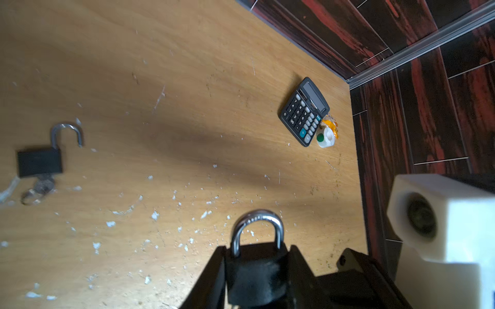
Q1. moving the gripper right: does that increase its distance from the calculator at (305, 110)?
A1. no

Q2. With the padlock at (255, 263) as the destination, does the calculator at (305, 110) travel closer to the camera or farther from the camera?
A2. closer

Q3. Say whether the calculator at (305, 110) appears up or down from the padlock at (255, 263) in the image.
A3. up

